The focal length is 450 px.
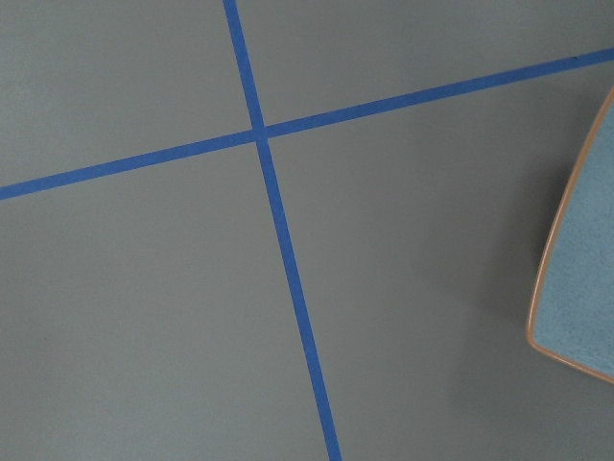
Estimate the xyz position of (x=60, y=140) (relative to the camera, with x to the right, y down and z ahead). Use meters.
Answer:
(-0.199, -0.074, 0.359)

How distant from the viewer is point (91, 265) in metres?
0.361

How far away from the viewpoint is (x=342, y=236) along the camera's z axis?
36.3 centimetres

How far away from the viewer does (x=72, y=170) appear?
0.360 metres

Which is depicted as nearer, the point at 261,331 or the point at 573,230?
the point at 573,230

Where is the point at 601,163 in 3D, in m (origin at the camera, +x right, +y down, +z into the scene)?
(0.204, -0.048, 0.308)

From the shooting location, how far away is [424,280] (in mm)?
364

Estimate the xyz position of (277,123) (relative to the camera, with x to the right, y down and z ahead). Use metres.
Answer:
(-0.024, -0.088, 0.362)

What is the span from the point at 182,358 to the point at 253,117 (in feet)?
0.670

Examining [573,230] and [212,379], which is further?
[212,379]

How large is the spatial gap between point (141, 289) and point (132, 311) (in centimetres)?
1.9

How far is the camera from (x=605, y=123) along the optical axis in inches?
12.03

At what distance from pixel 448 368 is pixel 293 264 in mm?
153

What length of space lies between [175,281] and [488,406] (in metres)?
0.277

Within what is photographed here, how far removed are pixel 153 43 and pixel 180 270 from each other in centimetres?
18.5

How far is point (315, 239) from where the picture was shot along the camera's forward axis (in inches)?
14.30

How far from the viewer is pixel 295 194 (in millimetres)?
363

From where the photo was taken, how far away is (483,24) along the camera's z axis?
1.192 feet

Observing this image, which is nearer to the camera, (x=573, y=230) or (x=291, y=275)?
(x=573, y=230)

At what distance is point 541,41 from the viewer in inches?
14.33

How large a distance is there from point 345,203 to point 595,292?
189mm
